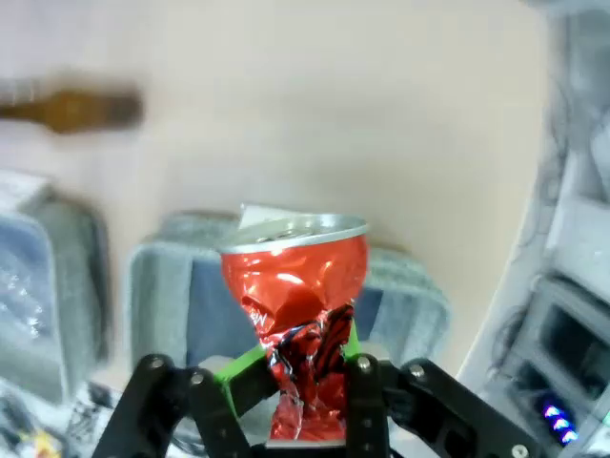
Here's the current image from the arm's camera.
Query: What's nearer the camera in this picture, the spot at pixel column 116, row 244 or the red can near column 294, row 315?
A) the red can near column 294, row 315
B) the spot at pixel column 116, row 244
Result: A)
Query: 60 mm: is the spot at pixel column 319, row 240 farther than that from the camera?
A) Yes
B) No
Result: A)
Query: How far does the camera sit from the spot at pixel column 88, row 37?
A) 589 mm
B) 281 mm
Result: B)
Query: Find the depth of the spot at pixel column 32, row 48.
A) 277 mm
B) 155 mm
Result: A)
Query: Tell me if the spot at pixel column 129, row 336 is beyond 200 mm from the camera.
A) Yes
B) No
Result: A)
Query: Work out how far the red can near column 294, row 315 is from the spot at pixel column 116, row 244.
A) 314 mm
B) 69 mm
C) 147 mm
Result: A)
Query: How far away does the spot at pixel column 354, row 100 sit from the point where this was shot?
A) 711 mm
B) 205 mm
C) 310 mm
D) 470 mm
Result: C)
Query: Kindly provide the distance between the spot at pixel column 354, row 100 and the spot at pixel column 88, row 37.
A) 429 mm
B) 298 mm
Result: B)
